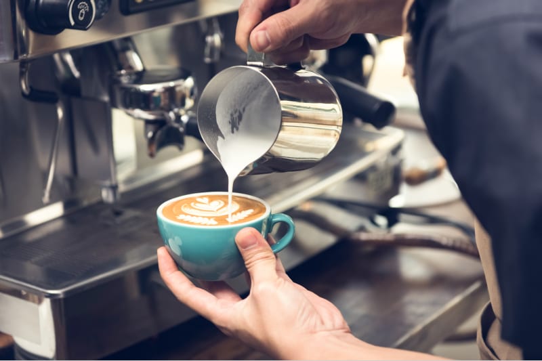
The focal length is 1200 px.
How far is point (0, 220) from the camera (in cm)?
119.2
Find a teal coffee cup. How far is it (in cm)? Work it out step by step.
Location: (215, 231)
Edge pixels: (162, 236), (293, 224)
Apparent span = sqrt((293 - 162)**2 + (236 - 224)**2) = 132 px
Physical span ~ 10.9 cm
Depth = focal length * physical span / apparent span = 1200 * 10.9 / 132 = 99.1 cm
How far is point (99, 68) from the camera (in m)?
1.185
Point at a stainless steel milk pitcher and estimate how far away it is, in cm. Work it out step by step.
Location: (271, 114)
Edge pixels: (199, 101), (340, 128)
Apparent span = sqrt((340 - 199)**2 + (128 - 101)**2) = 144 px
Physical span ~ 12.2 cm
Depth = focal length * physical span / apparent span = 1200 * 12.2 / 144 = 101.7 cm
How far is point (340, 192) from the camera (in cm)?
136.9
